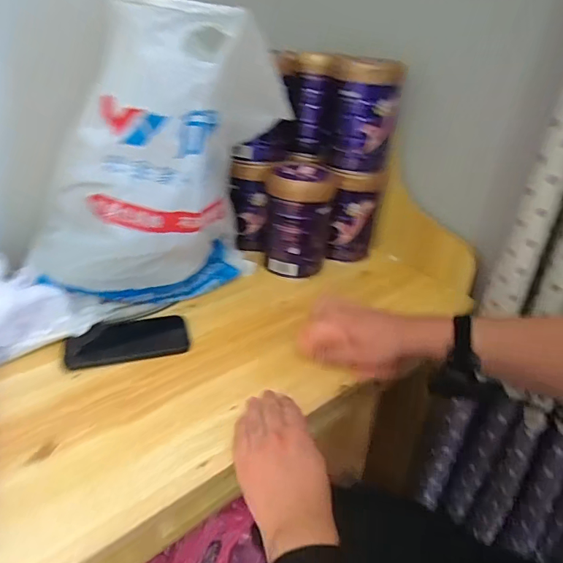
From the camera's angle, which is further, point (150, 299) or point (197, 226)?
point (150, 299)

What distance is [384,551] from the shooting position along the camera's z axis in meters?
0.64

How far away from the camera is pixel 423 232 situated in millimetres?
893

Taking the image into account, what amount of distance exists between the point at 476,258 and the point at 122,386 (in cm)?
73.2

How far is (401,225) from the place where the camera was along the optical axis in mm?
885

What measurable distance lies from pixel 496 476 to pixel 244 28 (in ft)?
2.71

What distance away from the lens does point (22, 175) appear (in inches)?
24.97

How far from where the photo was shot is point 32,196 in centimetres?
64.7

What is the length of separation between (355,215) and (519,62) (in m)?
0.36

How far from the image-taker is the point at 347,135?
771mm

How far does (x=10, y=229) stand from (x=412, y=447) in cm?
90.4

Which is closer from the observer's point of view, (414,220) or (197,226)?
(197,226)

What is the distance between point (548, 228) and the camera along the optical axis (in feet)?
1.91

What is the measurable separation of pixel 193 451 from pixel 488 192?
0.69m

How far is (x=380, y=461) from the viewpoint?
1000mm

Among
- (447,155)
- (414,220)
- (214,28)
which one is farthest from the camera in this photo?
(414,220)

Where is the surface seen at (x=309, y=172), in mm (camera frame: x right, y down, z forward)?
(53, -205, 794)

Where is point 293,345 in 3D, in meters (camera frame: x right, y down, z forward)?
(0.017, 0.095, 0.652)

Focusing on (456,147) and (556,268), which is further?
(456,147)

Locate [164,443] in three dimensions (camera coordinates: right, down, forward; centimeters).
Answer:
(-13.2, 18.1, 49.9)

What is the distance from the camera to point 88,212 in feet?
1.90

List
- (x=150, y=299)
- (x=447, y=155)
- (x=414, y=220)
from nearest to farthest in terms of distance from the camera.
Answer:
(x=150, y=299)
(x=447, y=155)
(x=414, y=220)

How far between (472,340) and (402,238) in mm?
405
